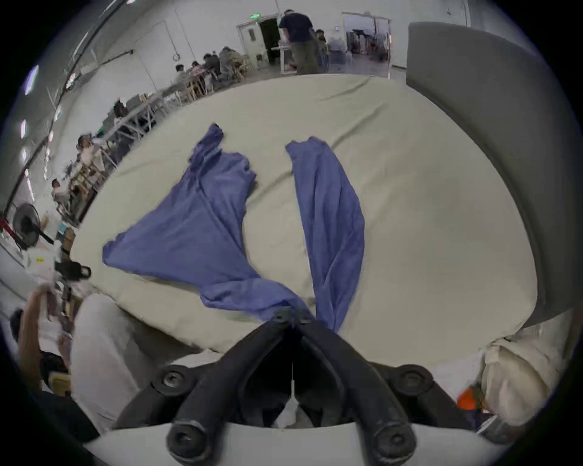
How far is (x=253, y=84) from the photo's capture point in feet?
2.962

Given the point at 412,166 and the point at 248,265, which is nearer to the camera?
the point at 248,265

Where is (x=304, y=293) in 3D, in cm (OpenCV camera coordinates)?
(1.7, 8.1, 22.1)

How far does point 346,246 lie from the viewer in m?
0.237

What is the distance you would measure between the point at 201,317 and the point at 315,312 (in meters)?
0.173

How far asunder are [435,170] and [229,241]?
457mm

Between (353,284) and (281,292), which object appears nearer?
(281,292)

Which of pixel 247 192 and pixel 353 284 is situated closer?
pixel 353 284

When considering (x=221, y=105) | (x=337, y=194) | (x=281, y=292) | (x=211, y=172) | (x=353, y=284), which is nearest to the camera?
(x=281, y=292)

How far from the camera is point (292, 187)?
31.4cm

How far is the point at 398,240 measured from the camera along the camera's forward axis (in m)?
0.234

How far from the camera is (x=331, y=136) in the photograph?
0.381 metres

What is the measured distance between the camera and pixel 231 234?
0.280 meters

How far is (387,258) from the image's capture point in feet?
0.737

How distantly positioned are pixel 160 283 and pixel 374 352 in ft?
1.211

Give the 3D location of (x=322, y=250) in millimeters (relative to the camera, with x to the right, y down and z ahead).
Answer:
(44, 24, 241)

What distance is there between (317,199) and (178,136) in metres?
0.742

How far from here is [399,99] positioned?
503 mm

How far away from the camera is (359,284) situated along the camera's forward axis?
216 mm

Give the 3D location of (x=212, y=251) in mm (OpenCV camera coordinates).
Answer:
(-131, 31, 265)

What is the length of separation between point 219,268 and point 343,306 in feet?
0.619

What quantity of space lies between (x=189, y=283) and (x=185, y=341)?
9.8cm

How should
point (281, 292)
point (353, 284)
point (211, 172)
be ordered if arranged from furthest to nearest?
point (211, 172), point (353, 284), point (281, 292)
